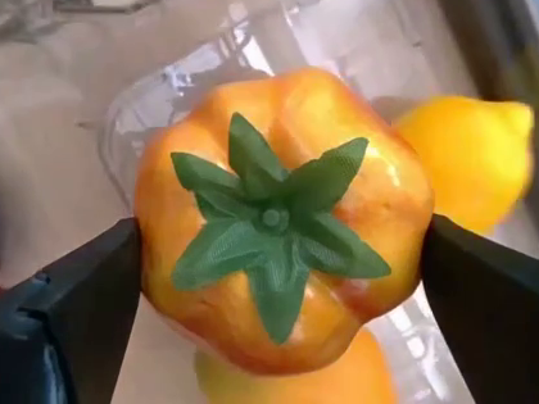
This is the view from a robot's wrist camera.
Q: Please estimate the fingertips' distance from the lemon at (469, 160).
A: 16.3 centimeters
B: 8.3 centimeters
C: 32.0 centimeters
A: B
Q: Fingertips to the orange pepper at (282, 237), what's the distance?
A: 1.6 centimeters
B: 3.6 centimeters
A: A
